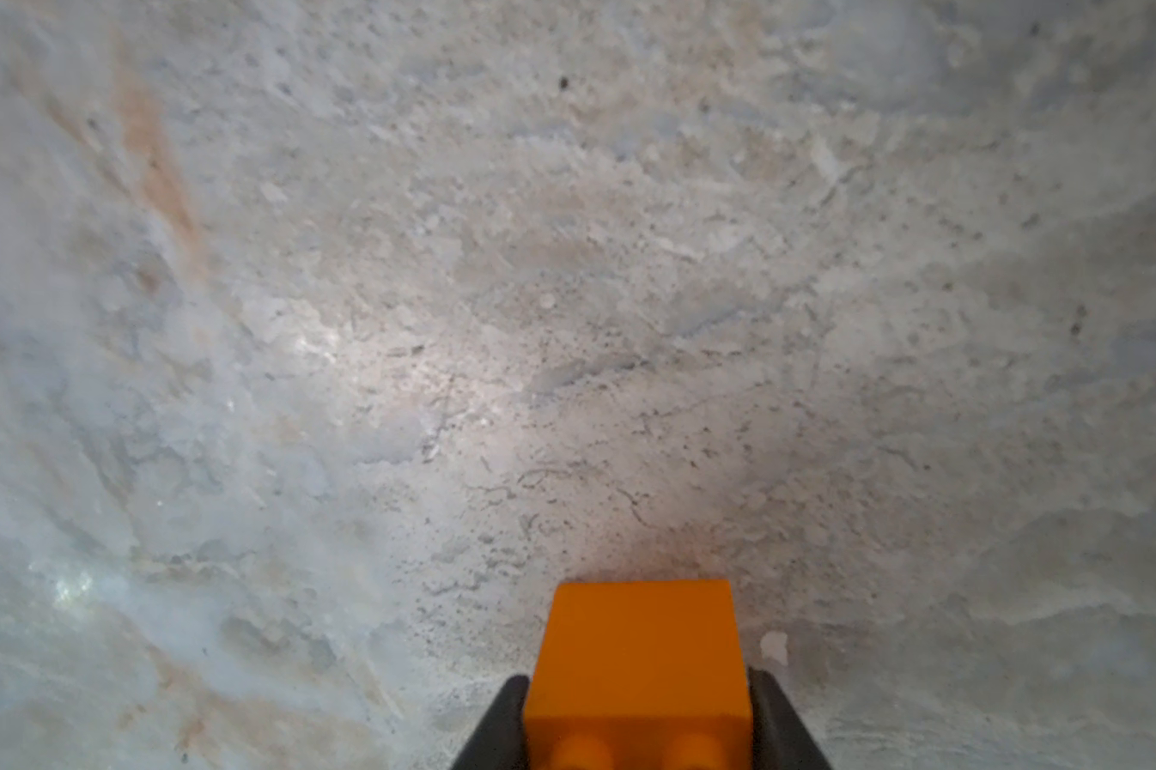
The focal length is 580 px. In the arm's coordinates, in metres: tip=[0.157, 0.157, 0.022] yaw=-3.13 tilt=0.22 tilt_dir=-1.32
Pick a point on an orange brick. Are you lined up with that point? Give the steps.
Orange brick: pixel (640, 653)
Going straight down, the gripper lands at: (635, 701)
Error right in the image ≈ 0.001 m
Error up in the image ≈ 0.011 m
Image right, in the arm's axes = (cos(yaw), sin(yaw)) = (cos(-3.13), sin(-3.13)) = (-1.000, -0.012)
Image up, in the arm's axes = (-sin(yaw), cos(yaw)) = (0.012, -1.000)
Move = error right · image right + error up · image up = 0.001 · (-1.000, -0.012) + 0.011 · (0.012, -1.000) = (-0.001, -0.011) m
New position = tip + move = (0.157, 0.157) + (-0.001, -0.011) = (0.156, 0.146) m
Length of the move = √((-0.001)² + (-0.011)²) = 0.011 m
Lined up (within 0.02 m)? 0.011 < 0.02, so yes
